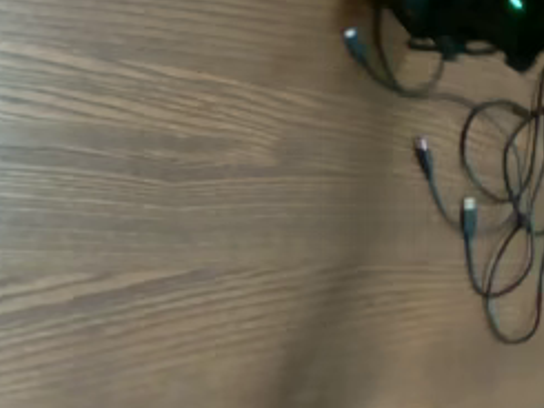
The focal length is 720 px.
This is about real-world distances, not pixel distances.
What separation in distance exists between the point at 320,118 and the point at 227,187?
13.0 centimetres

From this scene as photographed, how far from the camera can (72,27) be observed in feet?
1.721

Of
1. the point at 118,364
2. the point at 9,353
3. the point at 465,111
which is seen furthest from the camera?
the point at 465,111

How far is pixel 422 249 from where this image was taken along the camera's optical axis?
2.600 feet

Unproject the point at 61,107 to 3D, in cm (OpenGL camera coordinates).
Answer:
(-15.4, 7.0, -51.8)

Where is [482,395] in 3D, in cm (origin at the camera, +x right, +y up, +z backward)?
(24.9, -22.8, -86.8)

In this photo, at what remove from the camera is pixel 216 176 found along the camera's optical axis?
0.610 m

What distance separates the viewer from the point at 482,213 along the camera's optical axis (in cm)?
86.9

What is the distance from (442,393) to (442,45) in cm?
38.3

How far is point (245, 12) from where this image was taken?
0.633 meters

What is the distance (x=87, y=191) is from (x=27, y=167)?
0.162 feet

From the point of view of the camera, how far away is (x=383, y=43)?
0.754m

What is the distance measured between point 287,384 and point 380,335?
0.436ft

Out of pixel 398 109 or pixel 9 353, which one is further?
pixel 398 109

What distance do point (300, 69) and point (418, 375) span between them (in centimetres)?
35.5

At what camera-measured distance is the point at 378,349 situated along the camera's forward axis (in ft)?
2.441

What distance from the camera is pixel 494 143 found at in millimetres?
884

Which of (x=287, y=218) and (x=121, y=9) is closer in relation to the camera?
(x=121, y=9)

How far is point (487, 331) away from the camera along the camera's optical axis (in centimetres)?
87.2

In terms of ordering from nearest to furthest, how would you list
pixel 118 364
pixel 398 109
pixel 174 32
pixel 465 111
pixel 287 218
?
pixel 118 364
pixel 174 32
pixel 287 218
pixel 398 109
pixel 465 111

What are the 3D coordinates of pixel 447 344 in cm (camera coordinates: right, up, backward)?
(19.5, -15.9, -82.1)

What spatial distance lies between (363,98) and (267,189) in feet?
0.513

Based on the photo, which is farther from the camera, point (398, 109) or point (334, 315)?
point (398, 109)
